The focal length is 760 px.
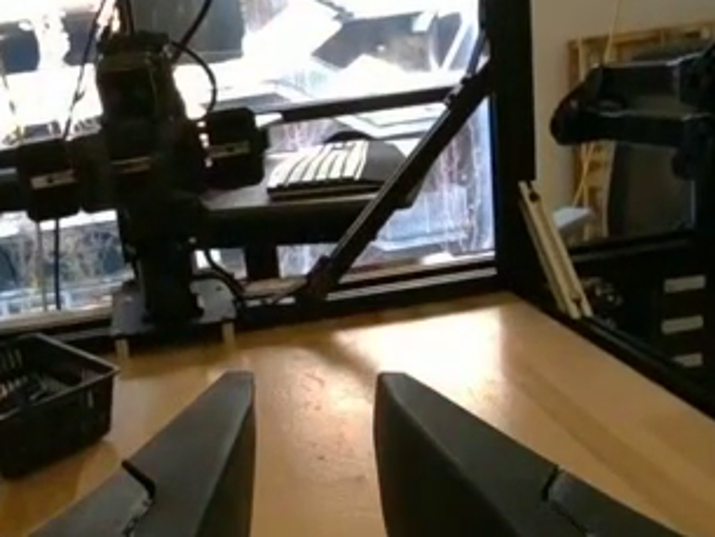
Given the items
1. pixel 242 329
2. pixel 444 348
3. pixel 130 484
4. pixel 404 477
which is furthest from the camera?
pixel 242 329

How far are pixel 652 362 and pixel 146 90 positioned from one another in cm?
43.8

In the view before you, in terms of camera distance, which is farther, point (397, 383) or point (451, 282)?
point (451, 282)

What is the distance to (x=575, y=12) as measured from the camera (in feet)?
8.457

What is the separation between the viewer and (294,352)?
2.273ft

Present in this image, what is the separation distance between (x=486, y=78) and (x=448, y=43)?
92.39 inches

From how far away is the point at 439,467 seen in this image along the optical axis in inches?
3.18

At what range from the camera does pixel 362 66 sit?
116.07 inches

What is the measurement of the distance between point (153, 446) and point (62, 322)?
762mm

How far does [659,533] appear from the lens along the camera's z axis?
67mm

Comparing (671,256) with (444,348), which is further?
(671,256)

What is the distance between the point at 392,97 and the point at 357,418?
8.378 ft

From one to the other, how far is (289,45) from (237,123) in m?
2.396

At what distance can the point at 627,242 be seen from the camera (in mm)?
859

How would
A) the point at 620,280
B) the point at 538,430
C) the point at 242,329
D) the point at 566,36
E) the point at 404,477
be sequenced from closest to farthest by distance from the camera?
the point at 404,477 → the point at 538,430 → the point at 242,329 → the point at 620,280 → the point at 566,36

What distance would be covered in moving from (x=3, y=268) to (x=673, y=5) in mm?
2435

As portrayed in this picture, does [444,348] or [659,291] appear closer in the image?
[444,348]

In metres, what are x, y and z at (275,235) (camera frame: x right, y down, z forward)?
(-0.114, -0.044, 1.019)

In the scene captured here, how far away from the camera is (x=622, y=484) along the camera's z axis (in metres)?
0.460

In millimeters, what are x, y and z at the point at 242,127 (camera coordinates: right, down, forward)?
(-93, -112, 600)

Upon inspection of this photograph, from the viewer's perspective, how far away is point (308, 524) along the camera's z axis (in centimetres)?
43.5

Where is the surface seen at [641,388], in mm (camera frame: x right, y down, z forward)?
(200, 86, 582)

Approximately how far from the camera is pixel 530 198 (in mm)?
776
